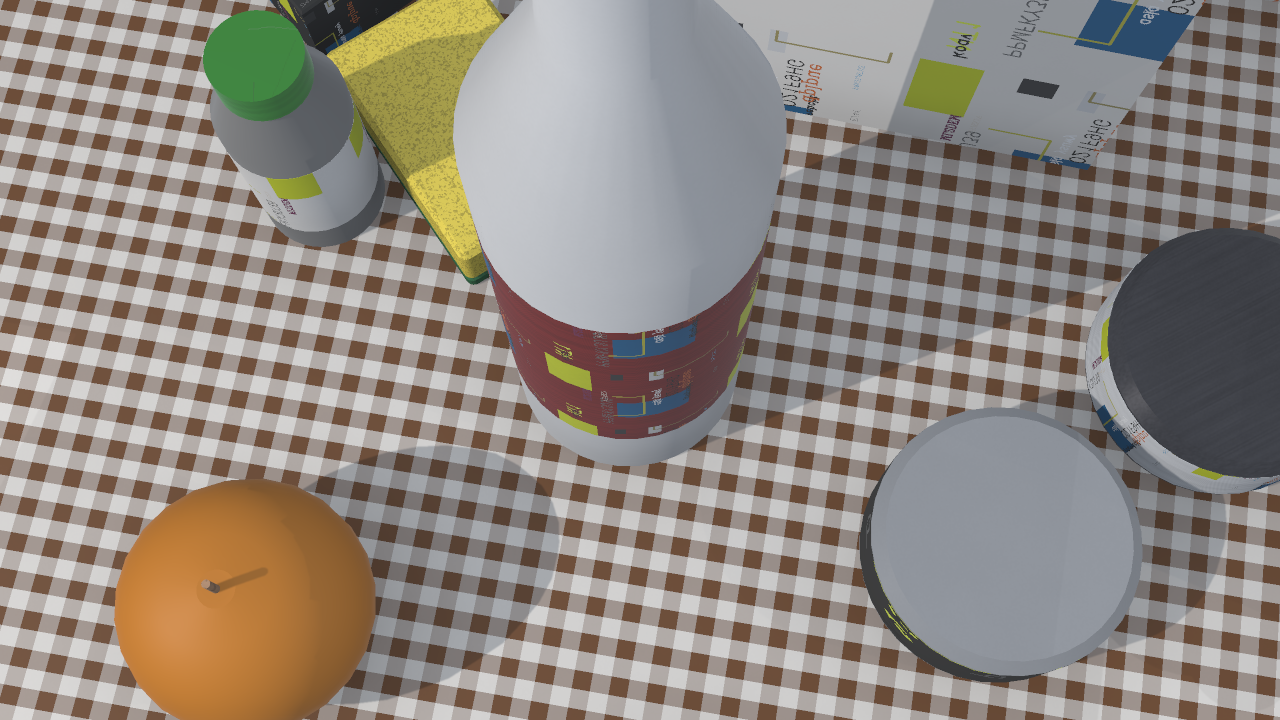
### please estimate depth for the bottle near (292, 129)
45.4cm

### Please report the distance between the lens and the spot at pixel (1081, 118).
50.2cm

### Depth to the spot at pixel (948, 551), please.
46.3cm

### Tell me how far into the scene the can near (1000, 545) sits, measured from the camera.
46.3cm

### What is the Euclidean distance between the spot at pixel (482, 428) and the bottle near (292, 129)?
12.1cm

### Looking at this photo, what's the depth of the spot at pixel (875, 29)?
47.6cm

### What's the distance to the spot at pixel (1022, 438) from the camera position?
47.3cm

